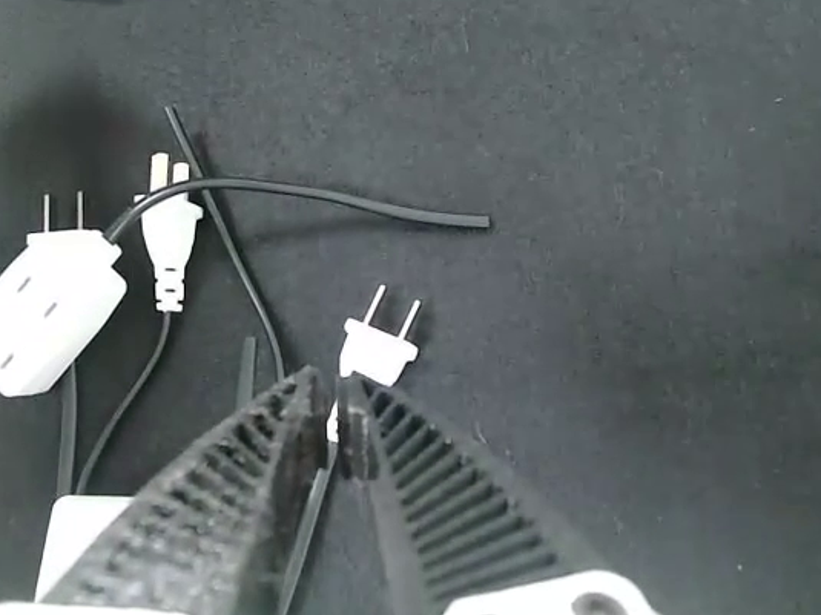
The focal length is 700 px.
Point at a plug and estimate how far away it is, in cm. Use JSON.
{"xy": [52, 299], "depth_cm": 21.7}
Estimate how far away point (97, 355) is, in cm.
23.8
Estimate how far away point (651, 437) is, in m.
0.214
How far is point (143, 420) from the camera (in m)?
0.231
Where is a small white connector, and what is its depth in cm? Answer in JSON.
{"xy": [169, 223], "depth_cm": 23.3}
